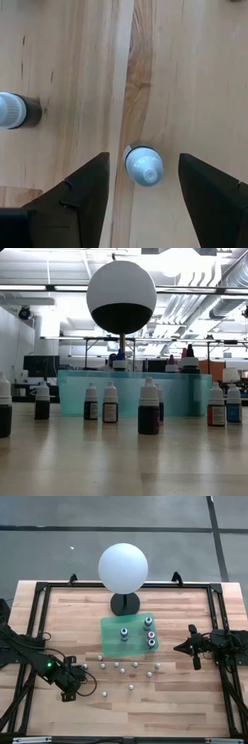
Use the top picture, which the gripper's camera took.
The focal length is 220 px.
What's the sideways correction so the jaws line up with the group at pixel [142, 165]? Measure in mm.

left 3 mm

